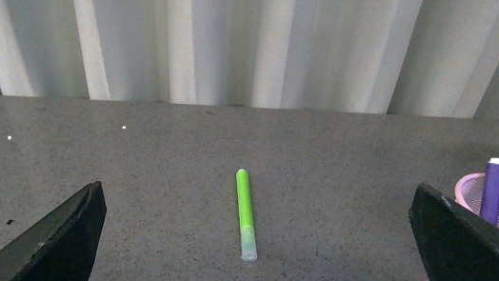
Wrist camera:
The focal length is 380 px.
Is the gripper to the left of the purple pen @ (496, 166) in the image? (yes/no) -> Yes
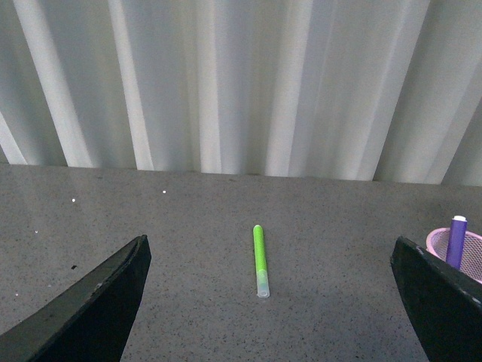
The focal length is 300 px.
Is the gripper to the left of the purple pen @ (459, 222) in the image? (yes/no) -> Yes
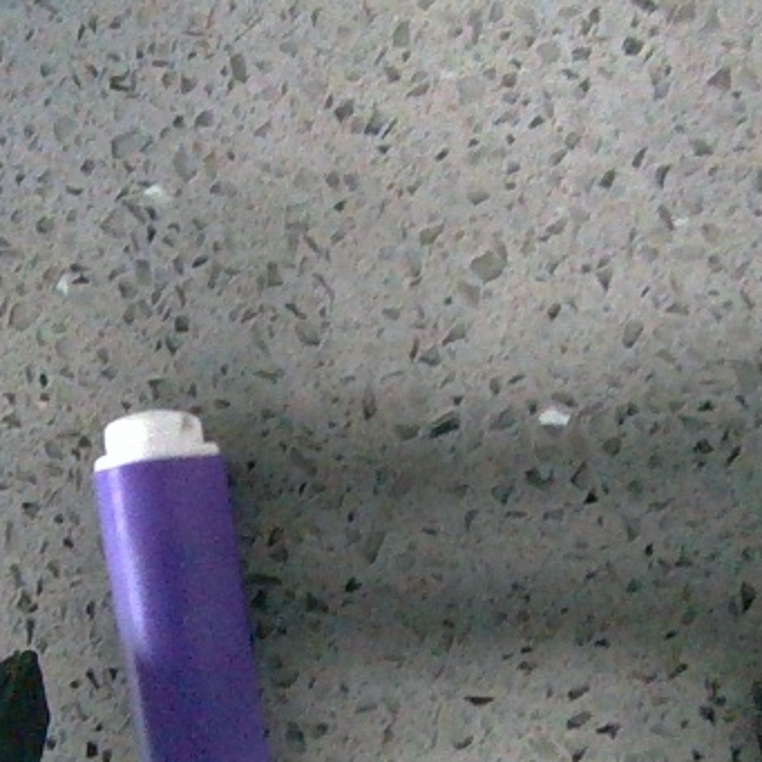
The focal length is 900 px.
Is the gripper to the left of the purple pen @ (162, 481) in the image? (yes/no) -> No
